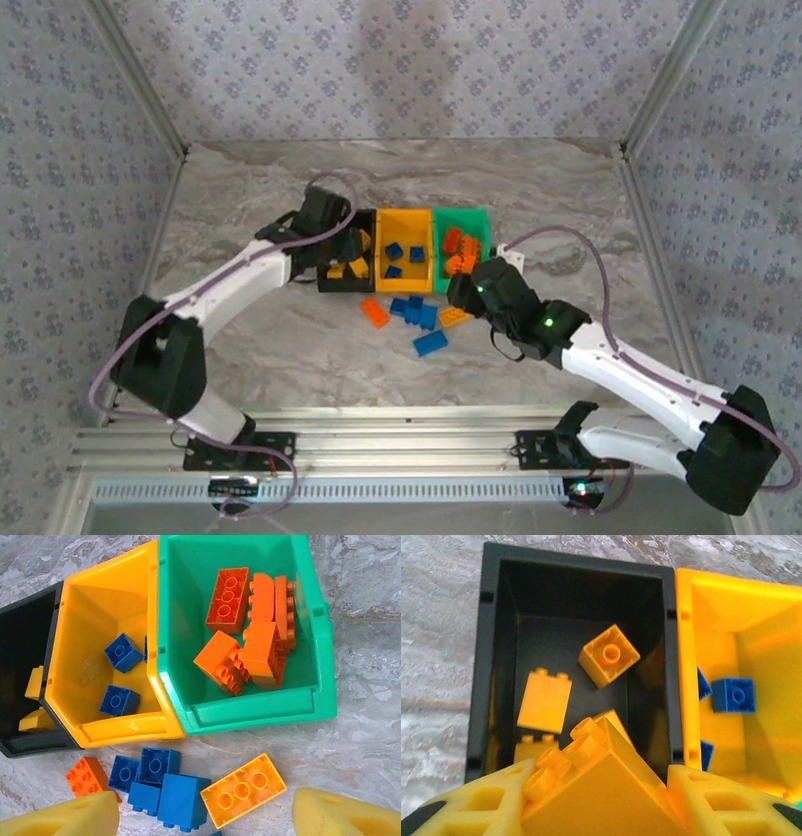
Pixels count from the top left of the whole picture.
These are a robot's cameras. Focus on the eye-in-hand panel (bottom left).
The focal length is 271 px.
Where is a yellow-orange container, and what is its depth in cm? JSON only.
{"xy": [83, 624], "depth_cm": 29.4}
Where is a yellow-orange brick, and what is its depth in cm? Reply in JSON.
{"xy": [245, 788], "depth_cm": 21.6}
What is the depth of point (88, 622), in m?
0.302
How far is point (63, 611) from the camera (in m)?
0.275
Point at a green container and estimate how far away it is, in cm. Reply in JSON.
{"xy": [256, 716], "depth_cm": 20.8}
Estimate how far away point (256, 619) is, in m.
0.233
